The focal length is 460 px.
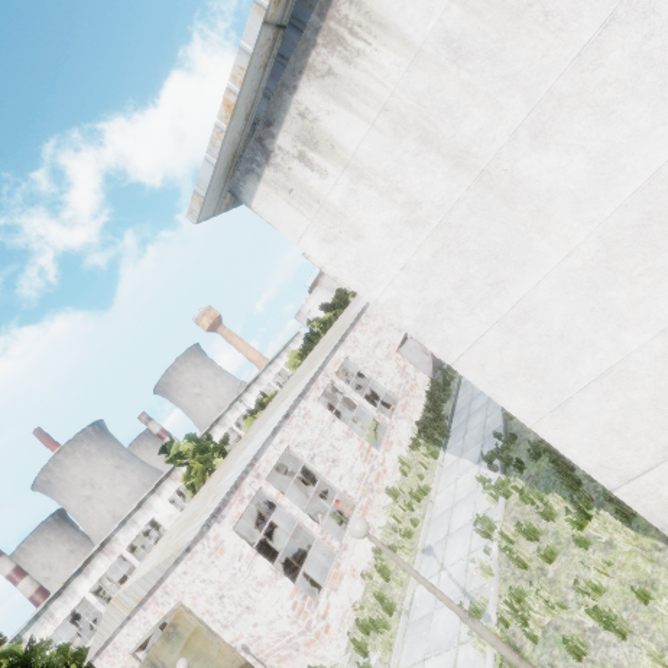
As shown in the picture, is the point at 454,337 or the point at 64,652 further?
the point at 64,652

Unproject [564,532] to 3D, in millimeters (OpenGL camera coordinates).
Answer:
(4145, -3514, -8960)

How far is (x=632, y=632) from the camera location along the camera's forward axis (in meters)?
6.65

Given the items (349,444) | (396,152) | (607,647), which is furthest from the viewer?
(349,444)

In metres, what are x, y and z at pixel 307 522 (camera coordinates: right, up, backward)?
(-0.86, -5.80, -15.23)

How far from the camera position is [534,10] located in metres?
4.35

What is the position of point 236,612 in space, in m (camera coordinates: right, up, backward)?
(-2.83, -7.88, -14.20)

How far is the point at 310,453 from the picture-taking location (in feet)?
55.9

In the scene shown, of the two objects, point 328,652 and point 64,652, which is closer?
point 328,652

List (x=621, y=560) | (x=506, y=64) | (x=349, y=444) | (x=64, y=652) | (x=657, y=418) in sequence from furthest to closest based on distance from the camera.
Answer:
(x=64, y=652), (x=349, y=444), (x=621, y=560), (x=657, y=418), (x=506, y=64)

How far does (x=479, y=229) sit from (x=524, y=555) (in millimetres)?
6698

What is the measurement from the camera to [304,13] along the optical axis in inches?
199

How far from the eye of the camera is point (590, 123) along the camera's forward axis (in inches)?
183

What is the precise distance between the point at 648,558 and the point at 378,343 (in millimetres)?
17226

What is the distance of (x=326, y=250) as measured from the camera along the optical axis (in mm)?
6417

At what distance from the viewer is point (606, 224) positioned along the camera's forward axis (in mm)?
5064

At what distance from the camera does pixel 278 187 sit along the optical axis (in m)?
6.22

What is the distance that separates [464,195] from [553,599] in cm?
660

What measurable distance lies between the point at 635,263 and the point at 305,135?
413 cm

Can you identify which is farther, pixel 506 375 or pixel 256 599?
pixel 256 599

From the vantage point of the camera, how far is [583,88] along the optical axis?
4.54 m

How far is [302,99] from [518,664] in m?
8.59

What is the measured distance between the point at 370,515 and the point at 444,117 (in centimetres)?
1448
